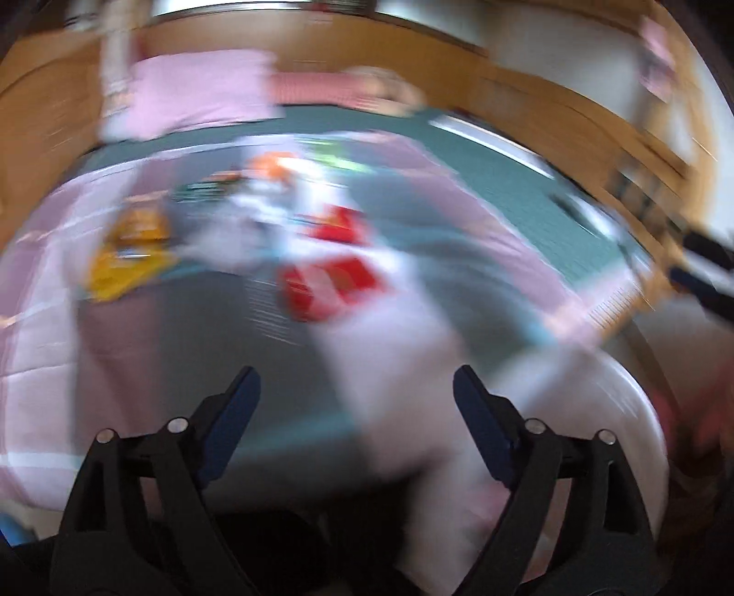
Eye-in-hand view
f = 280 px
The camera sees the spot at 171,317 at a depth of 239 millimeters.
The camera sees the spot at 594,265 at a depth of 477 millimeters.
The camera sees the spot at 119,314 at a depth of 225 millimeters.
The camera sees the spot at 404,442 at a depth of 207 millimeters.
